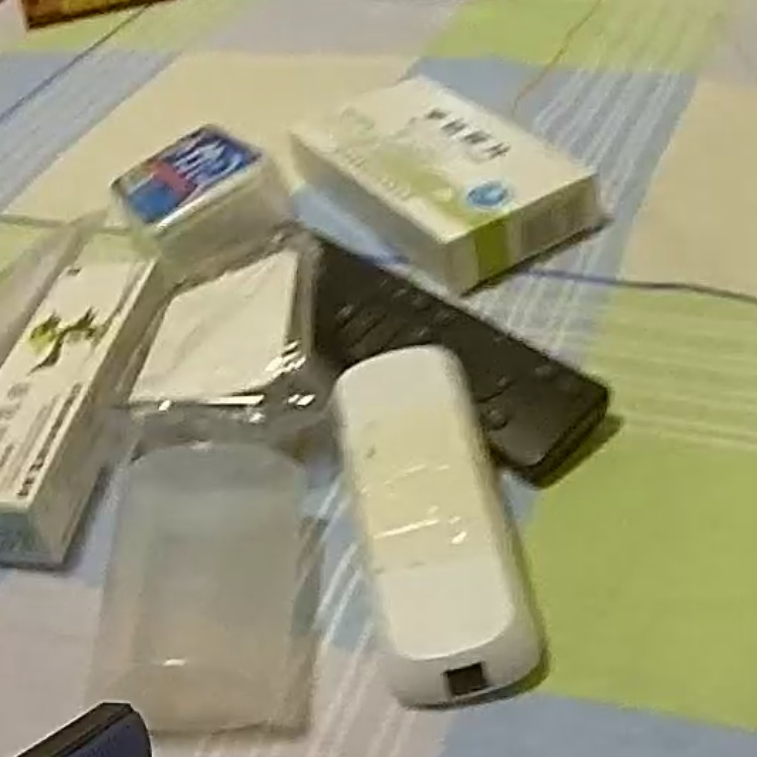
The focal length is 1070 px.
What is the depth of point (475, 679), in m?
0.26
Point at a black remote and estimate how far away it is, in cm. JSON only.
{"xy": [538, 406], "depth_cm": 31.6}
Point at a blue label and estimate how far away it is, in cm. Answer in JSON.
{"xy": [206, 156], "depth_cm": 38.4}
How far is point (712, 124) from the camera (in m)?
0.46
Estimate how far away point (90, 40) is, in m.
0.59
